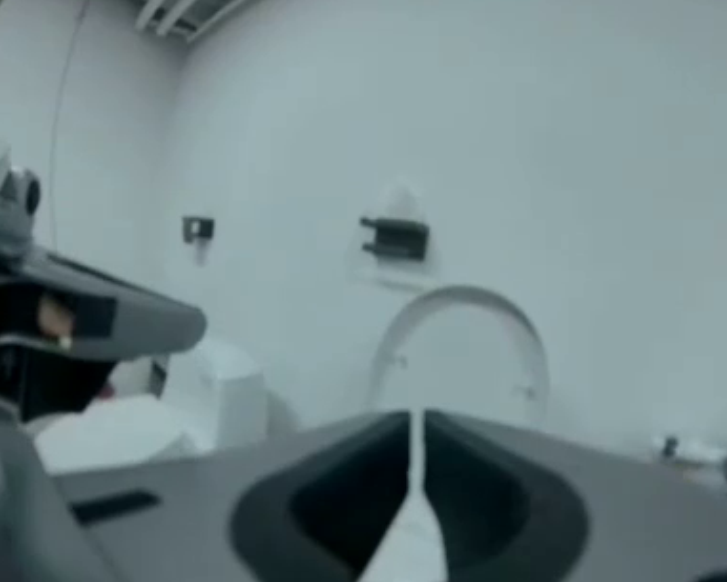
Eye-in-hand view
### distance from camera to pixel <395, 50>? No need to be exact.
78 cm

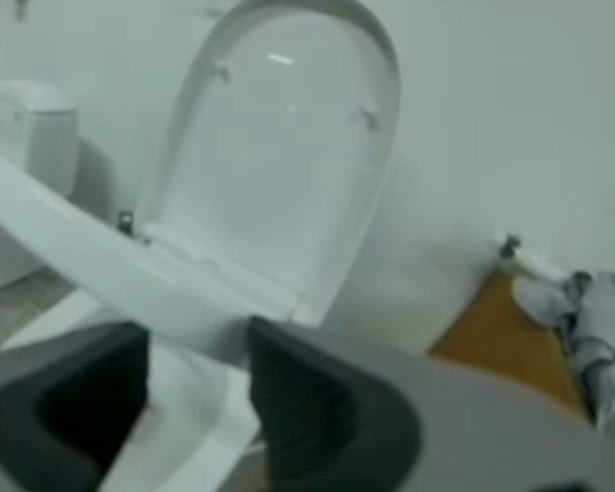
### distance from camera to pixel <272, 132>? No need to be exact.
46 cm

